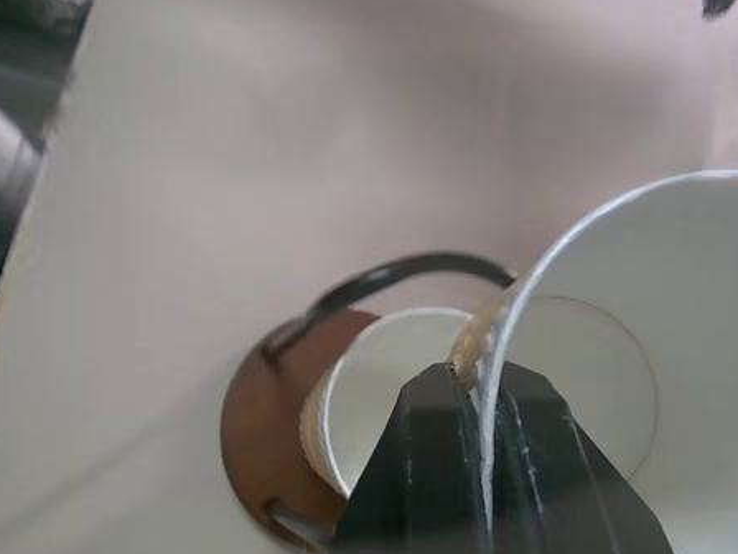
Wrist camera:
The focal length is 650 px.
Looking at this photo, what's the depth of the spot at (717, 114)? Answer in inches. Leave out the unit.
17.3
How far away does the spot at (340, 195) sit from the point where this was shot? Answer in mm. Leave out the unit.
329
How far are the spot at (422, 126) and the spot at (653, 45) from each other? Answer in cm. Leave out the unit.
19.4
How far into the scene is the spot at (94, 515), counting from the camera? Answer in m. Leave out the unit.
0.260
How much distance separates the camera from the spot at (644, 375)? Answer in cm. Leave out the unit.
14.1
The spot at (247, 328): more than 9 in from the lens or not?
Yep.
